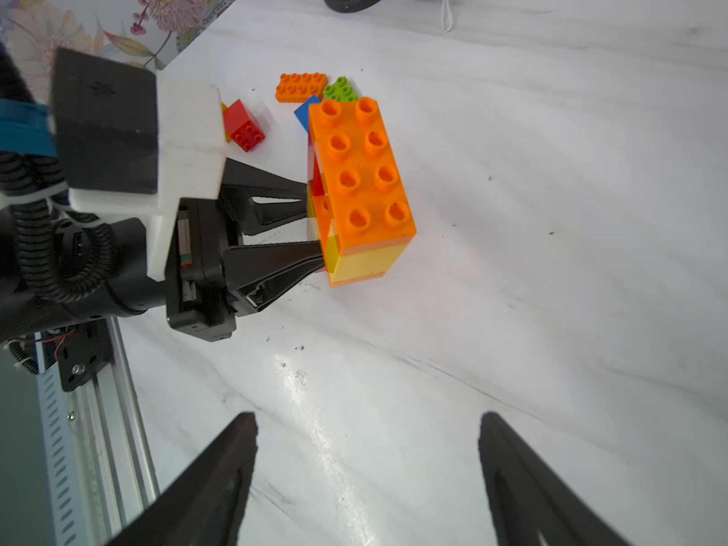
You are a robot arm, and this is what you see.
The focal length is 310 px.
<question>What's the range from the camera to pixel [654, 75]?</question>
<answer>around 25.4cm</answer>
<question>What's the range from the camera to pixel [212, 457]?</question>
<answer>around 7.5cm</answer>
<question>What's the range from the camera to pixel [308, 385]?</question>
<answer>around 28.5cm</answer>
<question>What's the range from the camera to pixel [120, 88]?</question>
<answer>around 9.3cm</answer>
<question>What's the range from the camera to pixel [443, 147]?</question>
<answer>around 29.9cm</answer>
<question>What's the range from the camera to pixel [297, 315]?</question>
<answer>around 30.6cm</answer>
